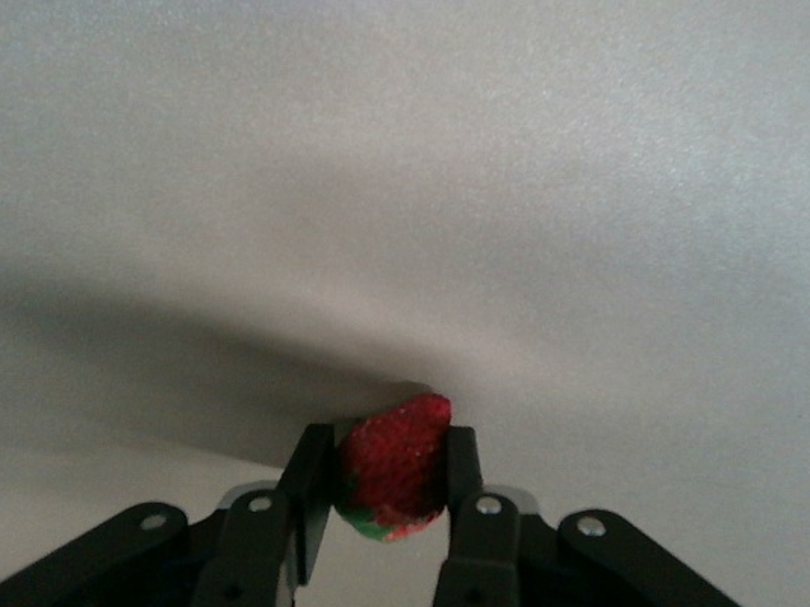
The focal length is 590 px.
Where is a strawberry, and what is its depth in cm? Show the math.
Pixel: (391, 471)
Opposite edges: (387, 541), (395, 407)
Size in pixels = sqrt((395 - 387)**2 + (541 - 407)**2) = 134 px
True size ~ 3.3 cm
Distance from the camera = focal length * true size / size in pixels = 590 * 3.3 / 134 = 14.5 cm
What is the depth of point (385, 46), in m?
0.134
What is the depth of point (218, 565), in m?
0.091
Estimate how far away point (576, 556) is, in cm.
10.4
